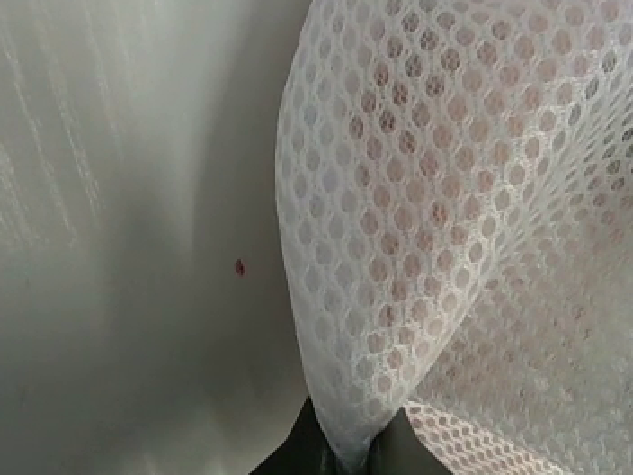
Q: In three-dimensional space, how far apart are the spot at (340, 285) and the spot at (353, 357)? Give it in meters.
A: 0.011 m.
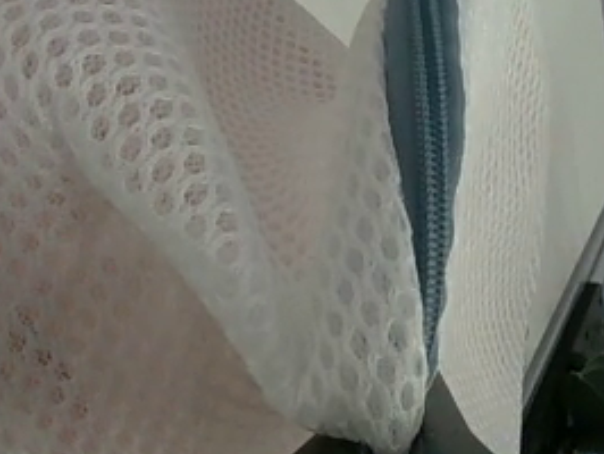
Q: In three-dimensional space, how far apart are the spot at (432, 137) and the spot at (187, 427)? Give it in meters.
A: 0.065 m.
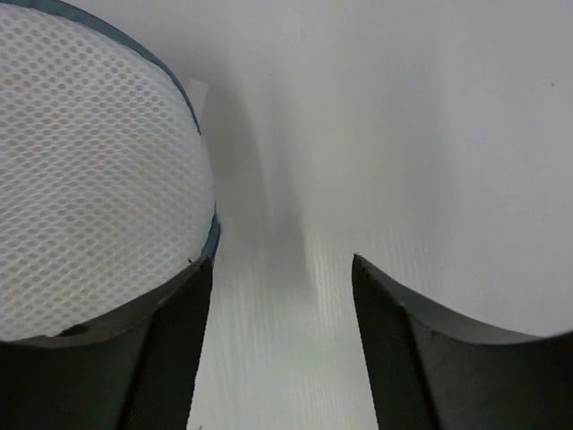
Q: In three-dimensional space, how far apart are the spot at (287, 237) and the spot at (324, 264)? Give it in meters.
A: 0.030 m.
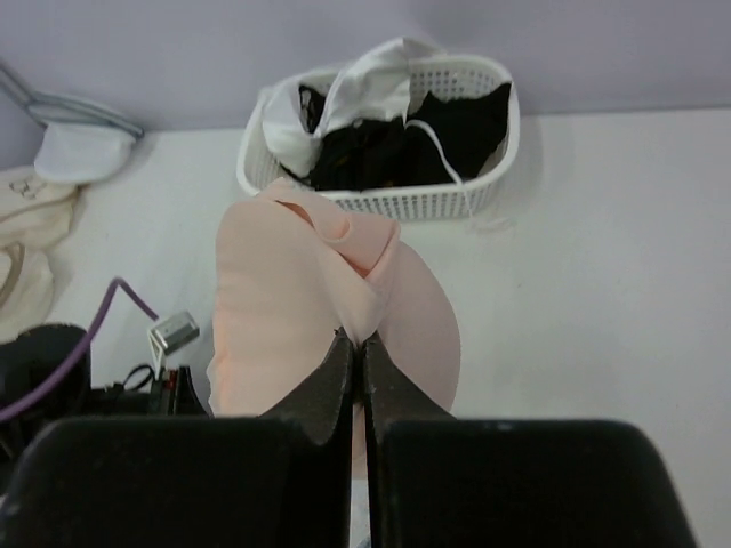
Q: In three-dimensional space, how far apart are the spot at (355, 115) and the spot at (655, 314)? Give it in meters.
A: 0.420 m.
